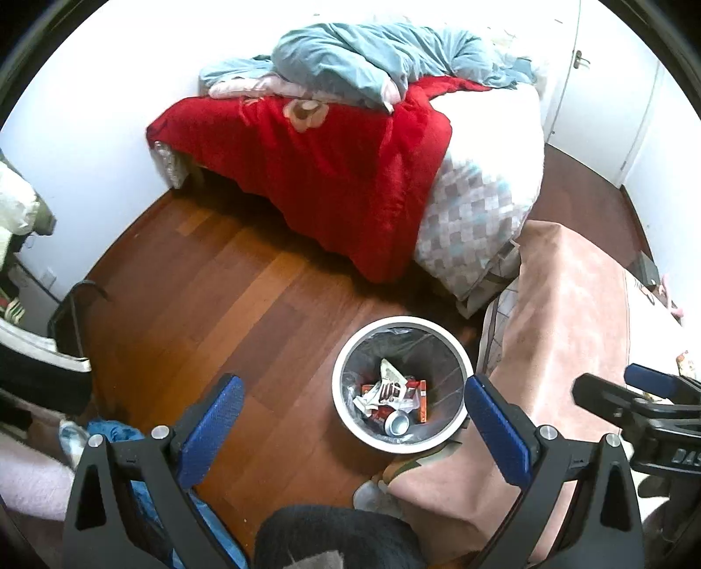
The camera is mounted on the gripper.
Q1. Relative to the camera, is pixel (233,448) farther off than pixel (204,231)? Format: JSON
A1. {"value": false}

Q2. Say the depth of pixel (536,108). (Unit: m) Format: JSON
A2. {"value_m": 0.906}

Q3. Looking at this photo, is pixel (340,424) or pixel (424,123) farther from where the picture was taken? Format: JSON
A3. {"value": "pixel (340,424)"}

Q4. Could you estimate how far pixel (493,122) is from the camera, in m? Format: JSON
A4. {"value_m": 0.584}

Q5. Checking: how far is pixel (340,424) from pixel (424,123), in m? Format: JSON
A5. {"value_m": 0.746}

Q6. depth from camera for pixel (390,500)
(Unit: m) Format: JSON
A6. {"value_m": 0.469}

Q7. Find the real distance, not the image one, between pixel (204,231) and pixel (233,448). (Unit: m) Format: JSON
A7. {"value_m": 0.898}

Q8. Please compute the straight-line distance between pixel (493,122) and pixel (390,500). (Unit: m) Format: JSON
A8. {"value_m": 1.024}

